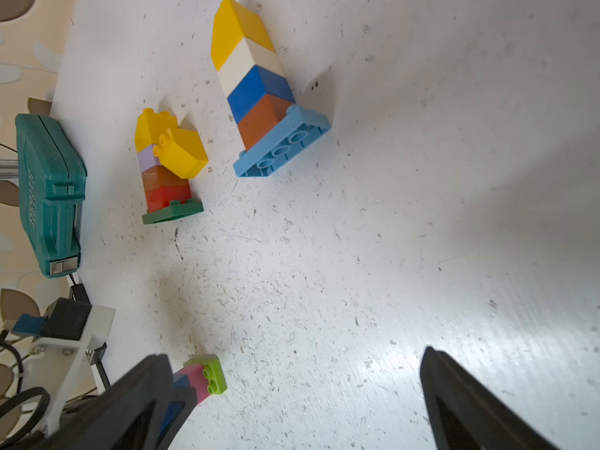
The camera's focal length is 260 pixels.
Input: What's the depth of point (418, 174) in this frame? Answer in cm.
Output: 14.7 centimetres.
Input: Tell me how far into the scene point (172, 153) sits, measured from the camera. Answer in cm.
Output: 23.0 centimetres.
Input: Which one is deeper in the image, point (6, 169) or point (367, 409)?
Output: Point (6, 169).
